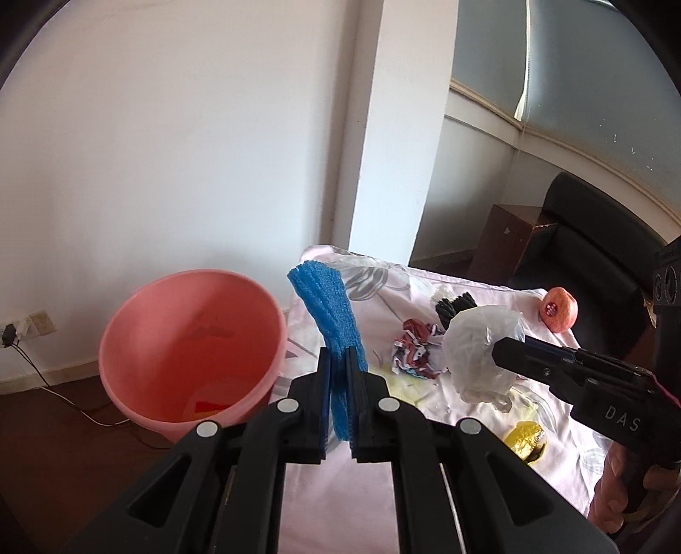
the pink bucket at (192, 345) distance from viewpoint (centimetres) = 36.4
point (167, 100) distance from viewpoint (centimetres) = 36.5
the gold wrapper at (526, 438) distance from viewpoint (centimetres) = 18.4
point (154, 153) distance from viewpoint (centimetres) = 42.4
